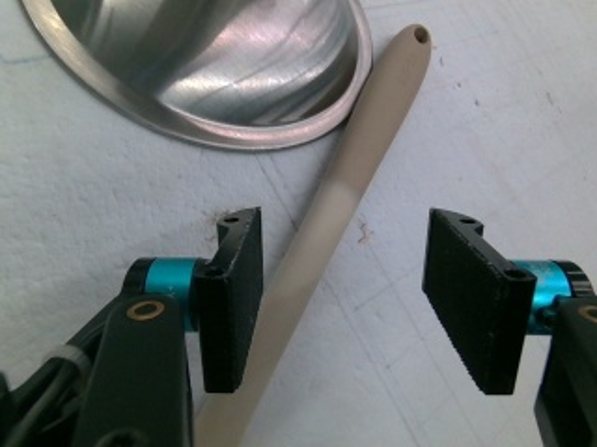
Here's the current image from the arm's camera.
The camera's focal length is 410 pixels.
Input: Depth reading at the point located at (x=349, y=176) in metres? Answer in JSON.
Output: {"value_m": 0.161}
Input: I'd like the distance from the camera to the spot at (x=49, y=310). (in metres) Answer in JSON.
Output: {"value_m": 0.113}
Input: How distant is the point located at (x=349, y=176) from the spot at (x=583, y=164) in metres? Answer in JSON.
Output: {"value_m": 0.186}
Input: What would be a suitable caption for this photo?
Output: Two black gripper jaws hover over a long beige handle on a scuffed white surface.
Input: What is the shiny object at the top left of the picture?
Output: It is a round metal vessel with a rim, like a bowl.
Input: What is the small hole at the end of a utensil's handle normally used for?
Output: Hanging it up
